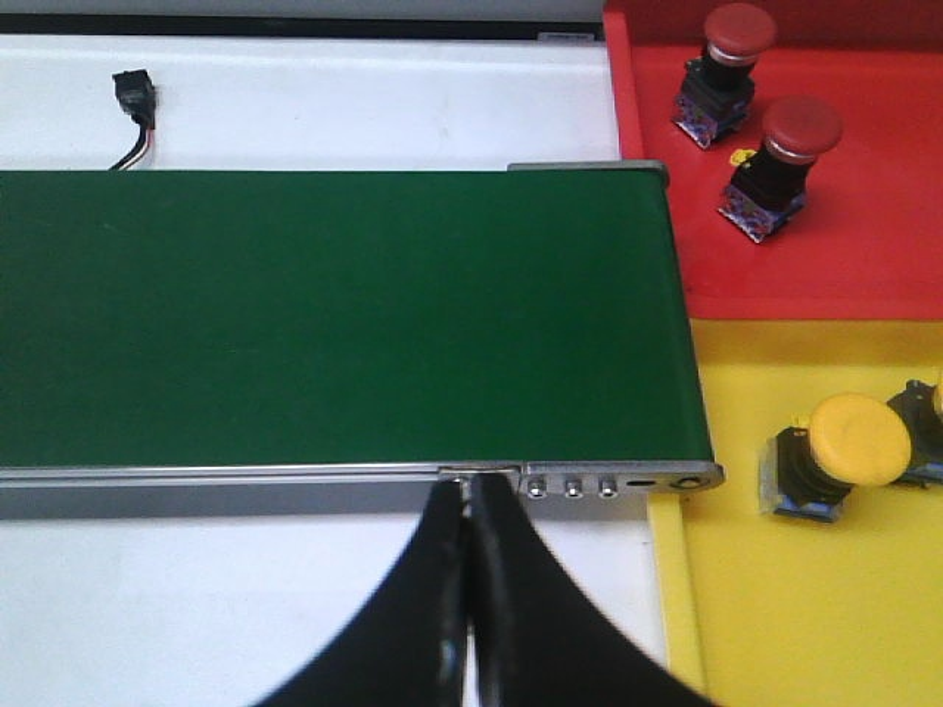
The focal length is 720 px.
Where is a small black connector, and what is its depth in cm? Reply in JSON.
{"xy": [136, 95], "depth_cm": 45.2}
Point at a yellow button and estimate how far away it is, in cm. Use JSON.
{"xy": [859, 441], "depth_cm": 28.2}
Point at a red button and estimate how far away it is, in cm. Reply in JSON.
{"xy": [738, 28], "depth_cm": 39.0}
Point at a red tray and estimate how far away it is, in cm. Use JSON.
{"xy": [859, 257], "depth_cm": 41.1}
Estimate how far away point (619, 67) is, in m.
0.444
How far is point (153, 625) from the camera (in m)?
0.323
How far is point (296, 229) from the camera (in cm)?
33.6
